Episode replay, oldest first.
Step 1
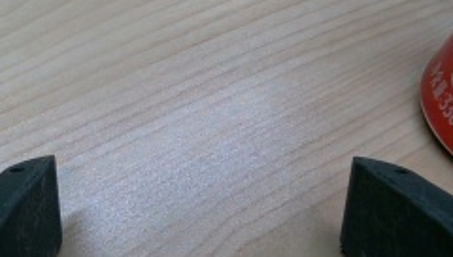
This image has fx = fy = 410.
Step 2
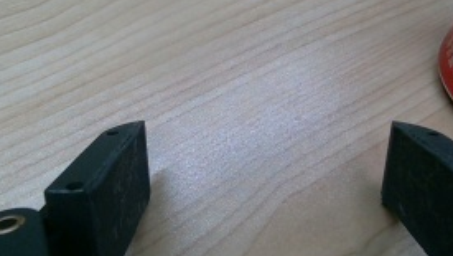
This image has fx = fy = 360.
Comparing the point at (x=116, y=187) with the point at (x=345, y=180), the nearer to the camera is the point at (x=116, y=187).
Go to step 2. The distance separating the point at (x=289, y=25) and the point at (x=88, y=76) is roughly 11 cm.
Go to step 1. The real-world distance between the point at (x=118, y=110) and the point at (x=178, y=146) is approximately 3 cm.
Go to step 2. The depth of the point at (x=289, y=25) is 21 cm.
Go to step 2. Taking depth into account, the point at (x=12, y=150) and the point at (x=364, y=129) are 16 cm apart.
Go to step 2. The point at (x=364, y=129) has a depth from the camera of 17 cm.
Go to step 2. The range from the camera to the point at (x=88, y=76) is 18 cm.
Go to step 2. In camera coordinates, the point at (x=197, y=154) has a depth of 16 cm.
